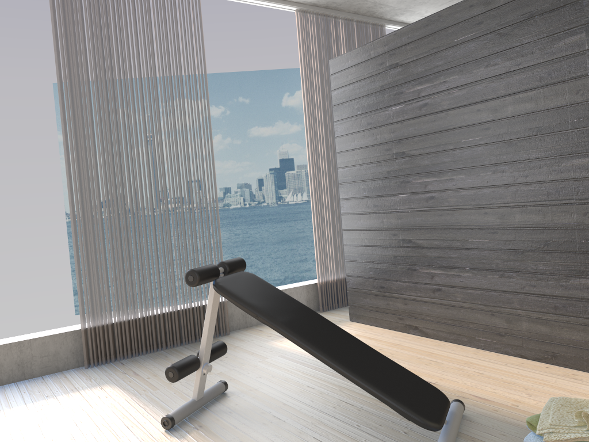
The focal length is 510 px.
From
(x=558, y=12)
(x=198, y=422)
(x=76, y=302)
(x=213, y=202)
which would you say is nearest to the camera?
(x=198, y=422)

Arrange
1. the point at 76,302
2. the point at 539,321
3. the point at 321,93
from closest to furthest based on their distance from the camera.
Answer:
the point at 539,321, the point at 321,93, the point at 76,302

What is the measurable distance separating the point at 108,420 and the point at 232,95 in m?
31.9

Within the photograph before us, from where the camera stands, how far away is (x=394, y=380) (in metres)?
2.14

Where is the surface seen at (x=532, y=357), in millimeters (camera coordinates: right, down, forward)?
(1359, 779, 2908)

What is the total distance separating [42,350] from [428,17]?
3.35 m

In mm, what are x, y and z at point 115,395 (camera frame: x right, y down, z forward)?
(-1020, 994, 2914)

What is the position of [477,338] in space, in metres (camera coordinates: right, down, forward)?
(1.15, 0.74, 3.21)

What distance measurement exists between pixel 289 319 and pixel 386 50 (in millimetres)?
2241

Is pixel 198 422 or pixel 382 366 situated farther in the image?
pixel 198 422

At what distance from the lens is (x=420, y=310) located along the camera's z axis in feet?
11.7

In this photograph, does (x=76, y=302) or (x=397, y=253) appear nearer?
(x=397, y=253)

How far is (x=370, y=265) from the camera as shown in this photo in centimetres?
395

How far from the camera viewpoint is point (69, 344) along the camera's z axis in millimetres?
3492

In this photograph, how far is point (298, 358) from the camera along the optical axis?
3311mm

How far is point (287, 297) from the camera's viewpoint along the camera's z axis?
8.16ft

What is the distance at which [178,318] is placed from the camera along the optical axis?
3902 millimetres

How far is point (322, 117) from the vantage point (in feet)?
15.5

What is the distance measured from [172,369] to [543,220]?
6.86ft

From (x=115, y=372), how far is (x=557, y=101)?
310cm

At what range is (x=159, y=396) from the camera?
2.83m

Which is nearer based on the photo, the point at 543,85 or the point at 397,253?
the point at 543,85

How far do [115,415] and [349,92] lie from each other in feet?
9.07
